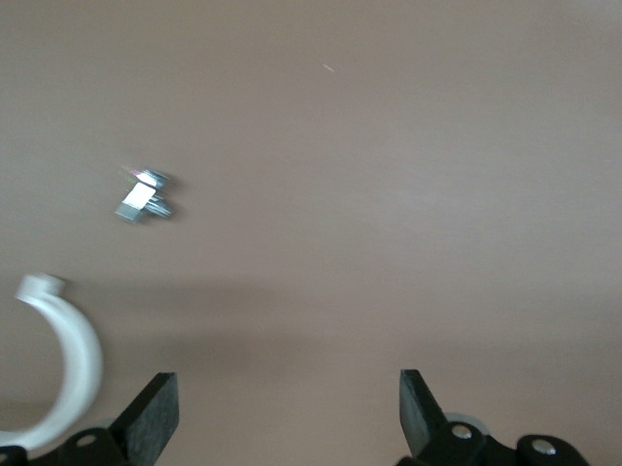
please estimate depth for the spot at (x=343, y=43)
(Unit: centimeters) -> Estimated at 40.2 centimeters.
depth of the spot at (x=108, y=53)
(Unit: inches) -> Somewhere near 15.3 inches.
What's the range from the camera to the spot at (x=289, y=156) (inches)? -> It's about 15.8 inches away.
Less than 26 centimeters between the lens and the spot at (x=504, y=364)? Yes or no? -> No
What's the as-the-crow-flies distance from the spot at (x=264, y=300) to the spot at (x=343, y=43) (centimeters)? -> They're about 28.9 centimeters apart.
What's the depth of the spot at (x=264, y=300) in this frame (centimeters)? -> Around 40.2 centimeters.
